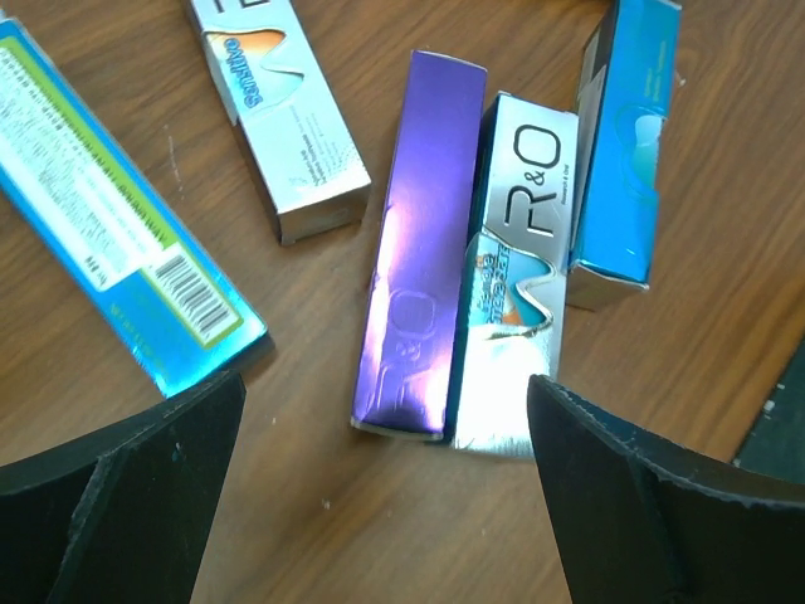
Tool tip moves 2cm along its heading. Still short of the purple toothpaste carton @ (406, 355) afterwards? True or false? true
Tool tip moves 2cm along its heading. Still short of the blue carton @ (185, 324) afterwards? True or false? true
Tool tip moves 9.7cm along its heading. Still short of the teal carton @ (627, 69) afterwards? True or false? true
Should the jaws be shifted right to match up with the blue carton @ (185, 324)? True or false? false
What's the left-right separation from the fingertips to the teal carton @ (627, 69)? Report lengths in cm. right: 13.1cm
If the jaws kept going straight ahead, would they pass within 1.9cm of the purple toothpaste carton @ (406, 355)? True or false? false
